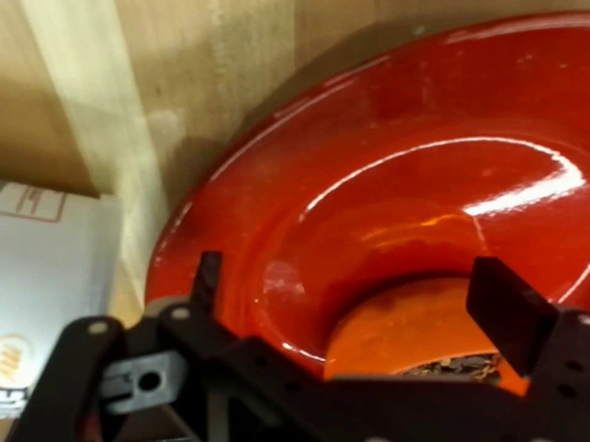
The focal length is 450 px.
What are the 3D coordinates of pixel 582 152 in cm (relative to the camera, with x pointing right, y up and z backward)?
(10.7, 2.6, -17.6)

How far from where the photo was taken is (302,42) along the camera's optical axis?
14.6 cm

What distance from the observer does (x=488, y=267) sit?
152 mm

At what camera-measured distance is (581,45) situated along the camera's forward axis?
137 millimetres

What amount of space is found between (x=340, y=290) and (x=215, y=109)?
10.4cm

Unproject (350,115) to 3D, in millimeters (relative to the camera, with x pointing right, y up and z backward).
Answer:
(18, 34, -148)

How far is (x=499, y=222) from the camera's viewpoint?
0.198 metres

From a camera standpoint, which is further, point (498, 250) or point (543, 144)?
point (498, 250)

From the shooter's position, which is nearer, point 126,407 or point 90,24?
point 126,407

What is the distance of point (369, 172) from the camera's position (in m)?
0.174

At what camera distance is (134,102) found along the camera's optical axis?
5.99 inches

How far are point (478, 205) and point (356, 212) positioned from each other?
0.050m

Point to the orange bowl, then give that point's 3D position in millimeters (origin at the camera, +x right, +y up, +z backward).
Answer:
(400, 326), at (45, -46, -198)

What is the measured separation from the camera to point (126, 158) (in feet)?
0.545

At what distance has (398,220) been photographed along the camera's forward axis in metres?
0.193

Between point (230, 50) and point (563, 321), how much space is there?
0.123 m

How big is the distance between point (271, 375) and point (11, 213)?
108 mm

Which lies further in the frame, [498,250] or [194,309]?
[498,250]
